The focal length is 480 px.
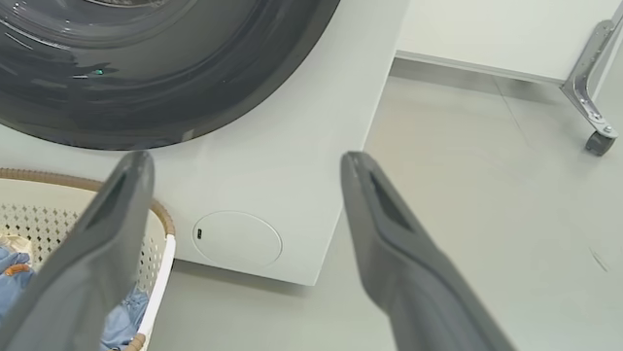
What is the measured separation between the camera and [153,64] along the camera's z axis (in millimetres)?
390

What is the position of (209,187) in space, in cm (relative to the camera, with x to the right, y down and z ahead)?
(-11.0, 1.2, 50.2)

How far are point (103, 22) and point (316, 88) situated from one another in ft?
0.666

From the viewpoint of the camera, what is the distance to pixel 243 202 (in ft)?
1.690

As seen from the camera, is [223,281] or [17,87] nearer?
[17,87]

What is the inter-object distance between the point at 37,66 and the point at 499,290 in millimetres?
644

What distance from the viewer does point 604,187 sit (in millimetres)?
970

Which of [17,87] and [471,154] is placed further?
[471,154]

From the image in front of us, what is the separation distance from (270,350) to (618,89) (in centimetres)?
121.6

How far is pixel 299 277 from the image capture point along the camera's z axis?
0.599 metres

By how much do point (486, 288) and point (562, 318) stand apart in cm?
10.1

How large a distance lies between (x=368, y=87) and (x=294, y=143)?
89 millimetres

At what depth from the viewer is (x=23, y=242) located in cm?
52.4

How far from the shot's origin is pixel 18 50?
0.387m

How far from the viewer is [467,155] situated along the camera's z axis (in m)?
0.959

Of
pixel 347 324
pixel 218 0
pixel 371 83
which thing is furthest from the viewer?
pixel 347 324

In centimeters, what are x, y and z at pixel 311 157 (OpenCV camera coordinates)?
(-0.2, -1.8, 47.6)

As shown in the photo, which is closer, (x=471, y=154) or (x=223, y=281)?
(x=223, y=281)

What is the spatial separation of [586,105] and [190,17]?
3.199 ft

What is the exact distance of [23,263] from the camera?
477mm

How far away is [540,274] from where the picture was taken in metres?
0.754

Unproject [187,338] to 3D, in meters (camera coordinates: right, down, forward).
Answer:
(-0.145, 0.190, 0.544)

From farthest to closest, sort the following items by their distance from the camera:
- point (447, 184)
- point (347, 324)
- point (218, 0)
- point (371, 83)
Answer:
point (447, 184)
point (347, 324)
point (371, 83)
point (218, 0)
